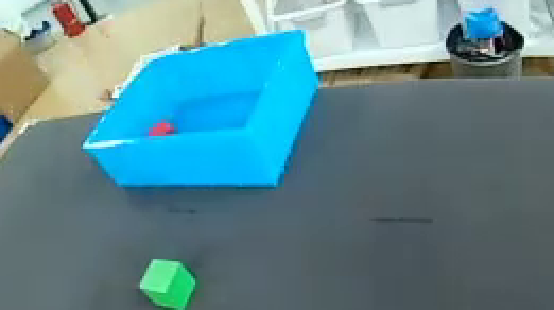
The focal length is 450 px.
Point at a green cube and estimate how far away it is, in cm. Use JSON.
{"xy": [168, 283], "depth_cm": 34.6}
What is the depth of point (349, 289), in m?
0.315
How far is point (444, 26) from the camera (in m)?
1.414
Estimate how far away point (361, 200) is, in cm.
36.6
